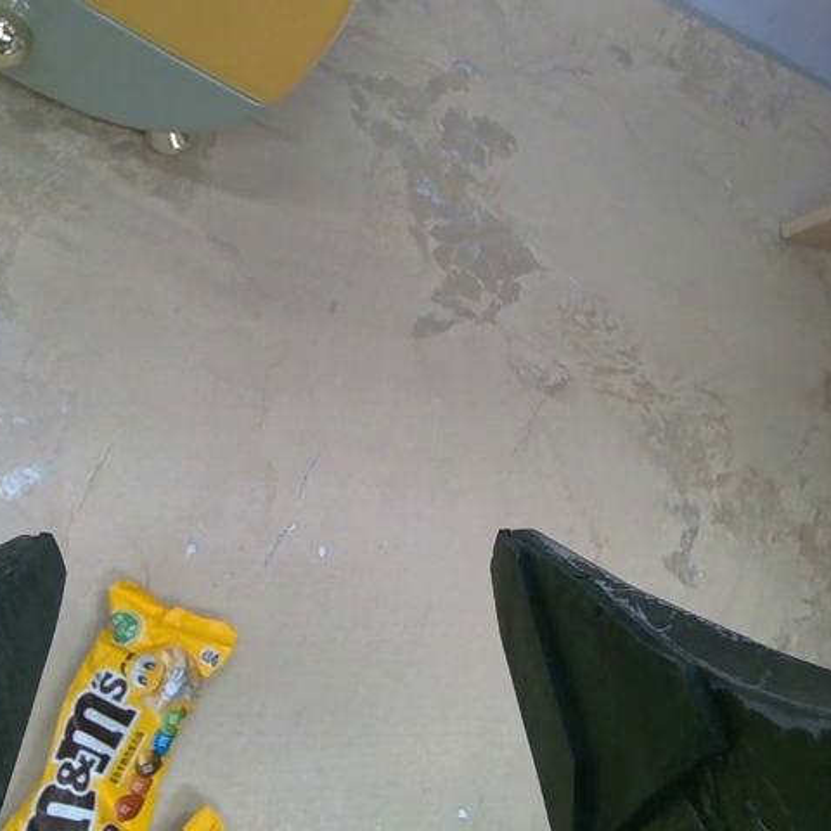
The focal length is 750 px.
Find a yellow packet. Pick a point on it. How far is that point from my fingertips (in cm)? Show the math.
Where the fingertips would meet: pixel (278, 549), depth ~ 14.8 cm
Yellow packet: pixel (161, 648), depth ~ 33.0 cm
Forward = object depth - fingertip depth = 33.0 - 14.8 = 18.2 cm
Right of the fingertips ~ -6.2 cm
Down from the fingertips ~ 7.5 cm
Total distance = sqrt(forward**2 + right**2 + down**2) = sqrt(18.2**2 + (-6.2)**2 + 7.5**2) = 20.6 cm
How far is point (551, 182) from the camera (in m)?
0.51
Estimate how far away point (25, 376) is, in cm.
34.7
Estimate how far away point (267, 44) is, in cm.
28.6
